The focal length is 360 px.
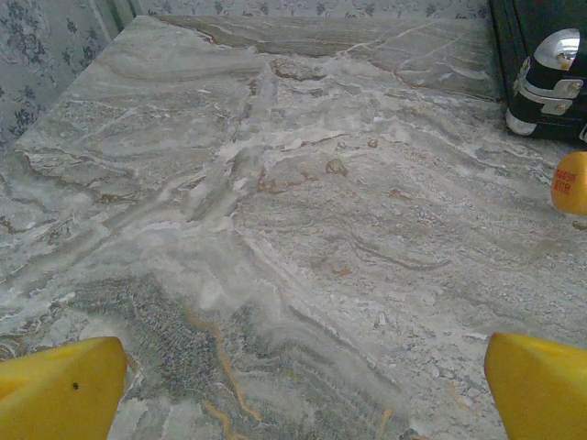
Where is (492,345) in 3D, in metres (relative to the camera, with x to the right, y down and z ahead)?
(0.049, 0.031, 0.090)

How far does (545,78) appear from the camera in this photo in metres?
0.200

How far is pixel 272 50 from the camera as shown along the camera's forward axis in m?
0.327

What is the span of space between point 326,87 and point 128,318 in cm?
21.7

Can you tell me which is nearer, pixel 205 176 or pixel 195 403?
pixel 195 403

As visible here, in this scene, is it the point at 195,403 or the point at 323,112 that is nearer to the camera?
the point at 195,403

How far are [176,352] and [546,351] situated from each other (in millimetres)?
140

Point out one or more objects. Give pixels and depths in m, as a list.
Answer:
- orange bottle (570,181): 0.167 m

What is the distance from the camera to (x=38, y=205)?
8.67 inches

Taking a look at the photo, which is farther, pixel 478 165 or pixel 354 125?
pixel 354 125

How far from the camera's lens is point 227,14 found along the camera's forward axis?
15.99 inches

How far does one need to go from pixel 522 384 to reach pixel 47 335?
19.1 centimetres

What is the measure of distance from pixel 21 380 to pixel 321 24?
0.375 meters

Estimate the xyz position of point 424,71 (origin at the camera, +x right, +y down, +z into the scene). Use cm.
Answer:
(10.4, -12.2, 29.3)

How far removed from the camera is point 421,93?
0.274 metres

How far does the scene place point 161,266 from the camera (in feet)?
0.619

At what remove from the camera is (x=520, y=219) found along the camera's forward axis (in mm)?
196

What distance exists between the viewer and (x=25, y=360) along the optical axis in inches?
3.01
